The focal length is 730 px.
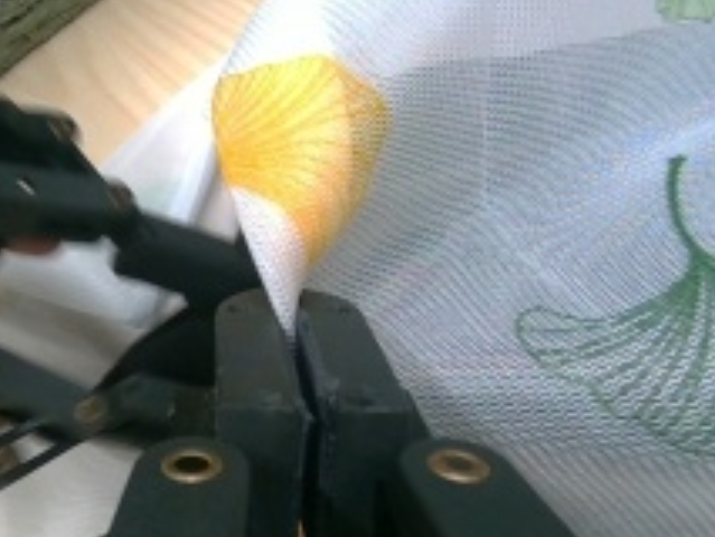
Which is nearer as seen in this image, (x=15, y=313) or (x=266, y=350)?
(x=266, y=350)

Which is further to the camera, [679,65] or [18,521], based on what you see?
[679,65]

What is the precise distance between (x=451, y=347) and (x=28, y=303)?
0.427ft

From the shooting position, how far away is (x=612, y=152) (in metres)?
0.21

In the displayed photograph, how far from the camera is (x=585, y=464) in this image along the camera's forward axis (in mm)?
180

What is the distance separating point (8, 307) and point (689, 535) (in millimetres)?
194

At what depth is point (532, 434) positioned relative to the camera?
0.18m

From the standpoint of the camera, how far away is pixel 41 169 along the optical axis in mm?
160

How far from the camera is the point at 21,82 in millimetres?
266

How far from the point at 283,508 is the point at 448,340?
112mm

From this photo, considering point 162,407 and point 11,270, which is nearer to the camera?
point 162,407

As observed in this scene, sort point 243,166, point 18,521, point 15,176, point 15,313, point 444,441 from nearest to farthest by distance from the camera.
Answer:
point 444,441 < point 243,166 < point 15,176 < point 18,521 < point 15,313

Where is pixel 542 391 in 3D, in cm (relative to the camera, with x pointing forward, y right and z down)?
(18.5, 4.3, 3.0)

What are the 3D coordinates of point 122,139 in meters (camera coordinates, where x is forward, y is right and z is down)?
(0.253, -0.084, -0.046)

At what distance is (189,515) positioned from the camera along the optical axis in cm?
6.2

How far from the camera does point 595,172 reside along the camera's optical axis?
8.37 inches

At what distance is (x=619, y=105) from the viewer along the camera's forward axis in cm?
21.6

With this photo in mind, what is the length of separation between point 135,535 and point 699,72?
0.21m

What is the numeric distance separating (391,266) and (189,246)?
0.05 metres

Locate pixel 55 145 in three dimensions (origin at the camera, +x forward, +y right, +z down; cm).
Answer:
(17.3, -7.5, -3.1)

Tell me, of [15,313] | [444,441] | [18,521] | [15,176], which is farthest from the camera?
[15,313]

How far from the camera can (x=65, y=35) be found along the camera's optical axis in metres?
0.28

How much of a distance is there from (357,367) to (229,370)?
0.050ft
